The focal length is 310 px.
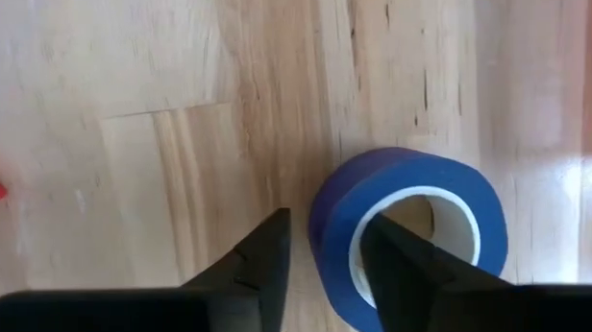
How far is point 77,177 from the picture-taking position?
10.4 cm

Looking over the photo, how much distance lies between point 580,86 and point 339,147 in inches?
3.79

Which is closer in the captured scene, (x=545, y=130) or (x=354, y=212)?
(x=354, y=212)

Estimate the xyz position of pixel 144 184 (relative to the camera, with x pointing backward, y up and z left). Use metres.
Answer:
(-0.107, -0.006, 0.052)

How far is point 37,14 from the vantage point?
96 millimetres

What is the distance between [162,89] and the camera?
10.3 cm

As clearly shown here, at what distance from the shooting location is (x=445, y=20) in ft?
0.35

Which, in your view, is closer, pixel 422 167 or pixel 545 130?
pixel 422 167

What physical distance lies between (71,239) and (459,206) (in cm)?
12.8

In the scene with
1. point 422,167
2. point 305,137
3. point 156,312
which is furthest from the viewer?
point 305,137

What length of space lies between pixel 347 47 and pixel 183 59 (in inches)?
2.16

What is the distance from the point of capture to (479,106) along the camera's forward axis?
114mm

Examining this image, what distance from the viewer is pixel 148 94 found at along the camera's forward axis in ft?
0.34

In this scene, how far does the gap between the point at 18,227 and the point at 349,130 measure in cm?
11.8

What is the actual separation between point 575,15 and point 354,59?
0.08 meters

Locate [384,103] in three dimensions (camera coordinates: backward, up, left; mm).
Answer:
(-110, 22, -32)

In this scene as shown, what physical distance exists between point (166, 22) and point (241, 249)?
0.249 feet

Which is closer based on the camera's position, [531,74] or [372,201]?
[372,201]

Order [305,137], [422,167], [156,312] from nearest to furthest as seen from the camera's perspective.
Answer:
1. [156,312]
2. [422,167]
3. [305,137]

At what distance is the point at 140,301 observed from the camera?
0.04m

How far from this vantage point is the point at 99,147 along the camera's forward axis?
4.08 inches

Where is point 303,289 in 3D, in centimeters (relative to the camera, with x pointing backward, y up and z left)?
(-11.9, -4.7, -0.3)

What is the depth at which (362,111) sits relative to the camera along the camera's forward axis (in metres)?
0.11
